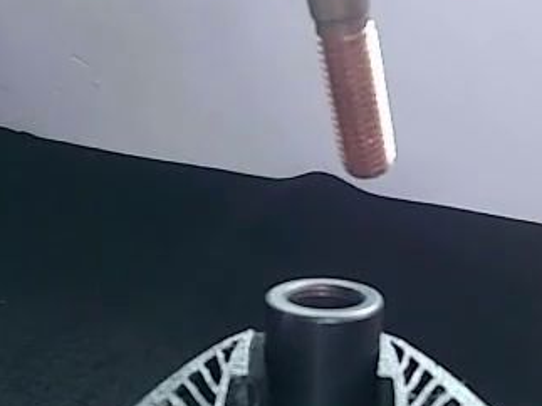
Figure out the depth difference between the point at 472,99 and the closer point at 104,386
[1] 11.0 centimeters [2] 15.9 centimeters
1
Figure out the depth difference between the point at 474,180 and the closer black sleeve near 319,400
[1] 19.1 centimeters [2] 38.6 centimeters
2
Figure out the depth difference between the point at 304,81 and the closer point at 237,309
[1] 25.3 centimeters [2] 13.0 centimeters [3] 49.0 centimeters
2
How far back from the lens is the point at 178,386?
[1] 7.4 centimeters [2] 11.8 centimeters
2
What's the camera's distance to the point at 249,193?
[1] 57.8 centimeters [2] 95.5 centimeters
1
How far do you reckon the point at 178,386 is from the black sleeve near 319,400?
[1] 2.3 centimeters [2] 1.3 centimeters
1
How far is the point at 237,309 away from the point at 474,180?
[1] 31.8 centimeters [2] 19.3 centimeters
2
